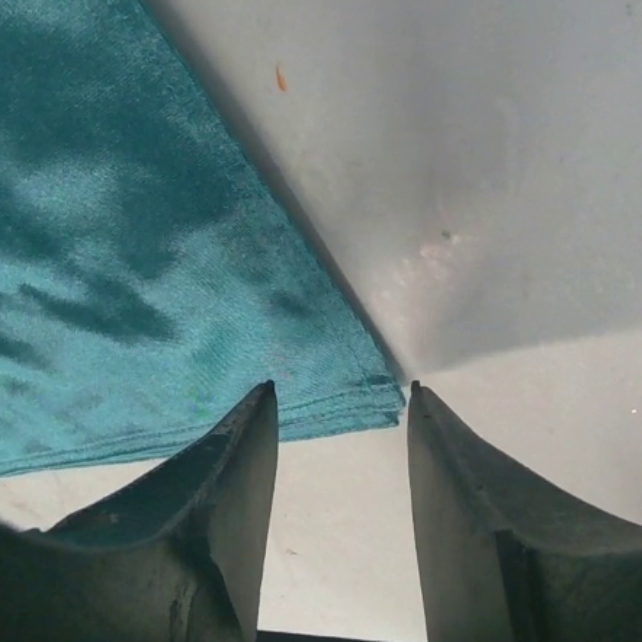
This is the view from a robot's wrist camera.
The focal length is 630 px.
How far is the shiny teal satin napkin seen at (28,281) from me, looking through this camera? Report lengths in mm.
176 mm

Sideways adjustment for the shiny teal satin napkin? Report lengths in mm.
89 mm to the left

